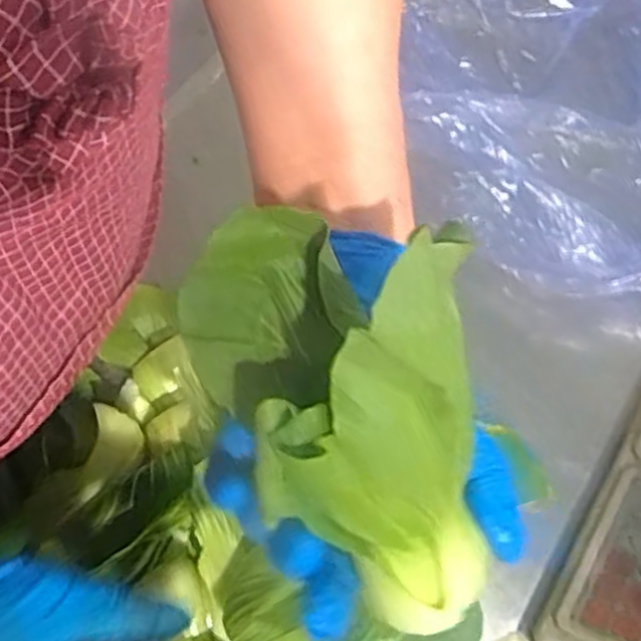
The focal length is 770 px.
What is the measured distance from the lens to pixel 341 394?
24.6 cm

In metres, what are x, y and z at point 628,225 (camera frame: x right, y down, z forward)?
(0.228, -0.074, 0.608)

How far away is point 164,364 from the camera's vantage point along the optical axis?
1.589ft

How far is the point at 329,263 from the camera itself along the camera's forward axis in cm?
27.6

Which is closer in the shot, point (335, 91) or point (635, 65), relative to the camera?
point (335, 91)

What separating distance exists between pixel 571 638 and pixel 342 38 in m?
0.348

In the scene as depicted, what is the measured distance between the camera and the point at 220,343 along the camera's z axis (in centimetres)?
28.7

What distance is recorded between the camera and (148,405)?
488 millimetres

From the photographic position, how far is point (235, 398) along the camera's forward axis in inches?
11.49

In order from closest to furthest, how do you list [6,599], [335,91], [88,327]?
[6,599] < [335,91] < [88,327]

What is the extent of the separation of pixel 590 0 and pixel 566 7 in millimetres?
34

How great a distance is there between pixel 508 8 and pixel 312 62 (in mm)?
490

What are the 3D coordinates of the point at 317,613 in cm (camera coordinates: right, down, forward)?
(-0.3, 10.8, 30.3)

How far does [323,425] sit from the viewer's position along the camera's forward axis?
0.253m

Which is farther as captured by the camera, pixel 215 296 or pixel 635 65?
pixel 635 65

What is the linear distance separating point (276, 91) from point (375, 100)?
0.042m

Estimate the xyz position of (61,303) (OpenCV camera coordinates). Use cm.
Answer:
(-11.1, -0.7, 32.1)

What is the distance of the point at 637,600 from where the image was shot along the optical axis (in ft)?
1.520

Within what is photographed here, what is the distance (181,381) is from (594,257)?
1.023ft

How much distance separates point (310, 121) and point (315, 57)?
0.027 metres

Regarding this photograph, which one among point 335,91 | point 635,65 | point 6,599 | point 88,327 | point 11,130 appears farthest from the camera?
point 635,65

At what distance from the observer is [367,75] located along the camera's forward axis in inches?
12.62
